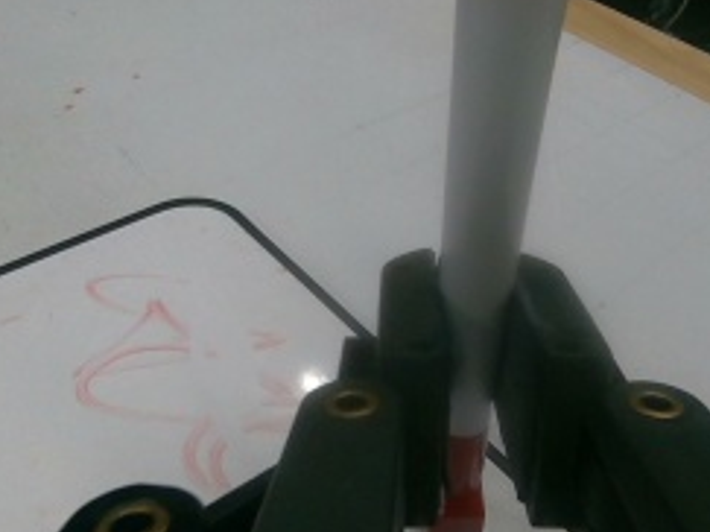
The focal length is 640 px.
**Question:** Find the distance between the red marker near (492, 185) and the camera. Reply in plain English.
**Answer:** Depth: 3.0 inches.

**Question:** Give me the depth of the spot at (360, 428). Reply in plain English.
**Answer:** Roughly 2.7 inches.

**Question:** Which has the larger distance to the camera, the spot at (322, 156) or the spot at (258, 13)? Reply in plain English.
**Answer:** The spot at (258, 13) is deeper.

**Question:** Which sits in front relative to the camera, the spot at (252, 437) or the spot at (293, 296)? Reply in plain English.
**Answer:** The nearer one is the spot at (252, 437).

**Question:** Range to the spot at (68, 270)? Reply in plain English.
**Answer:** Approximately 7.5 inches.

